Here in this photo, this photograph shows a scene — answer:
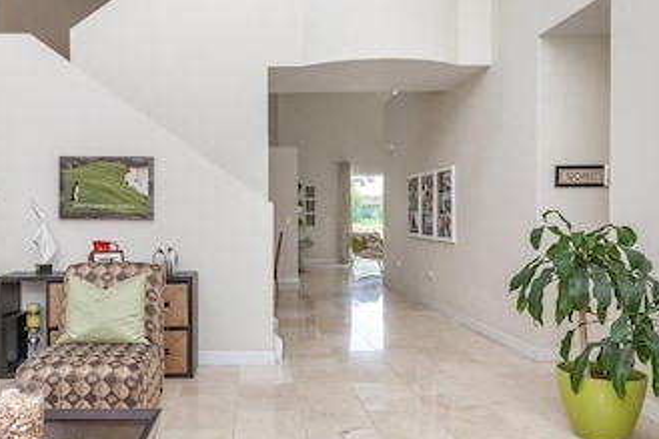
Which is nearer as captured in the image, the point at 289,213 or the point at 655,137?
the point at 655,137

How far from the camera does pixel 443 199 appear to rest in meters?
7.75

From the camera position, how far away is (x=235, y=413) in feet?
12.9

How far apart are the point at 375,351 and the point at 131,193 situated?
8.88 ft

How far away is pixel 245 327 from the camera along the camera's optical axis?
17.1 ft

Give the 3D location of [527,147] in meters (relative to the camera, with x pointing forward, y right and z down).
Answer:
(5.67, 1.75, -0.66)

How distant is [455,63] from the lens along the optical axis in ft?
20.9

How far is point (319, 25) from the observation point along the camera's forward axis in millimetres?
6027

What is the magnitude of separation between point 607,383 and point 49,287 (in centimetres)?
394

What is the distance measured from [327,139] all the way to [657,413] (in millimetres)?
12120

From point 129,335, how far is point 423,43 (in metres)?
4.02

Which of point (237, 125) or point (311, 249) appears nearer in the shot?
point (237, 125)

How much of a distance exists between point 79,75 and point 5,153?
94 cm

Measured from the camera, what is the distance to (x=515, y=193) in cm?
587

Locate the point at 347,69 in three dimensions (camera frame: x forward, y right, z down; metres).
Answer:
(6.36, 0.16, -1.60)

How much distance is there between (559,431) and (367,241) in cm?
1390

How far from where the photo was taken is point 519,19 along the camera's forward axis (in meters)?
5.79

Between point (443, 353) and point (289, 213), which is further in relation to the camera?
point (289, 213)

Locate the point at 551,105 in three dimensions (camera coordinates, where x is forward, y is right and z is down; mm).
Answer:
(5524, 1908, -1013)

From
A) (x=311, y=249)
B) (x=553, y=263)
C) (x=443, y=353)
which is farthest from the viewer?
(x=311, y=249)

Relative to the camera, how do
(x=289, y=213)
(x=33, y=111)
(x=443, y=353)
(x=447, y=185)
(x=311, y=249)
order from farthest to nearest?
(x=311, y=249) > (x=289, y=213) > (x=447, y=185) > (x=443, y=353) > (x=33, y=111)

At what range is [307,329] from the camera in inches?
268

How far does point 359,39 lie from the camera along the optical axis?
234 inches
